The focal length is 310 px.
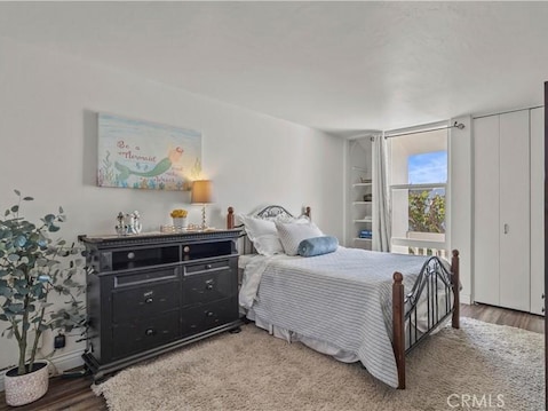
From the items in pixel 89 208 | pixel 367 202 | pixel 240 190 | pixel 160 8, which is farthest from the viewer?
pixel 367 202

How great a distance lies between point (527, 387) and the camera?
76.9 inches

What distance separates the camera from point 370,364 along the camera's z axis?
208 cm

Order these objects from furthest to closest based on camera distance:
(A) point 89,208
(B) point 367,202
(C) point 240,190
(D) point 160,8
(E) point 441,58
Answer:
(B) point 367,202
(C) point 240,190
(A) point 89,208
(E) point 441,58
(D) point 160,8

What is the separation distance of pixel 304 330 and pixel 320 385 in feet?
1.74

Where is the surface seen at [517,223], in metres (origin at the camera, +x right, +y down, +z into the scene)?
(2.93, 0.22, 3.45)

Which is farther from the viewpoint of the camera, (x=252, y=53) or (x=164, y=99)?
(x=164, y=99)

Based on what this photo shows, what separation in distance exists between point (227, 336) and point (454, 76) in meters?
3.20

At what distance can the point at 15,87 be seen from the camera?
8.20 feet

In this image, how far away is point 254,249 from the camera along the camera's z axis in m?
3.82

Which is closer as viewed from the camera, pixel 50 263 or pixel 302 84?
pixel 50 263

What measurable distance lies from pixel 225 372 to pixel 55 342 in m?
1.33

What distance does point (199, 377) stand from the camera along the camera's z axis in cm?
236

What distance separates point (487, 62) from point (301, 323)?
2.66 m

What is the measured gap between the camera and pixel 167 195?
10.7ft

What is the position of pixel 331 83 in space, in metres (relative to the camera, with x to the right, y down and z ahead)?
(0.55, -1.16, 2.91)

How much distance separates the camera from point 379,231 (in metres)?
4.76

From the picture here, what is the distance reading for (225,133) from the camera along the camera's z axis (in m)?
3.70

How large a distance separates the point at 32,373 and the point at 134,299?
0.70m

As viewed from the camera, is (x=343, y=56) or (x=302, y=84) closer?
(x=343, y=56)

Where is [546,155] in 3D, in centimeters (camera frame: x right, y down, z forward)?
(114, -21, 119)

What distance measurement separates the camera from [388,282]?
2235 millimetres

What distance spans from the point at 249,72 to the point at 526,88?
270 cm
